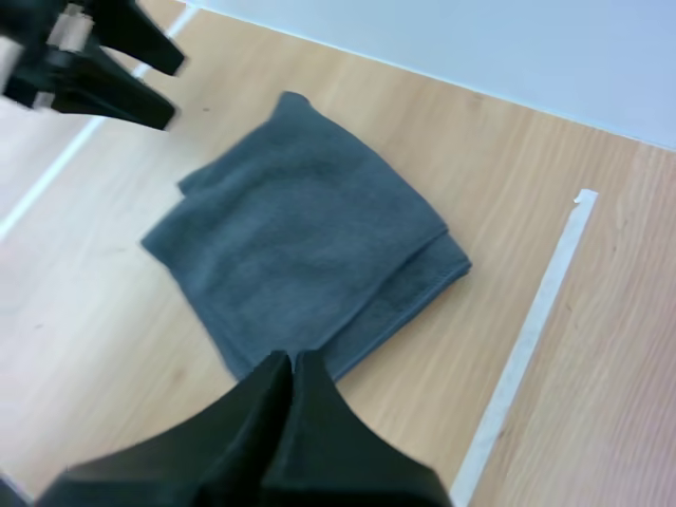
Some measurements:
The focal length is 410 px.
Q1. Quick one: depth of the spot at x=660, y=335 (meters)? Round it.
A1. Its depth is about 0.26 m.

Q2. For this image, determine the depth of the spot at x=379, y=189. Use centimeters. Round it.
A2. Looks like 30 cm.

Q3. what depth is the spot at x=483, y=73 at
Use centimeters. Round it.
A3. Maybe 35 cm.

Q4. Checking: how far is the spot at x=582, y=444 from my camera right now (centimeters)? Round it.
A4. Its depth is about 25 cm.

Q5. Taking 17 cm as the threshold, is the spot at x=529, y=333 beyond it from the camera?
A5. yep

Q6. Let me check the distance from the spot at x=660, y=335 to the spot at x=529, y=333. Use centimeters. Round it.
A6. I get 8 cm.

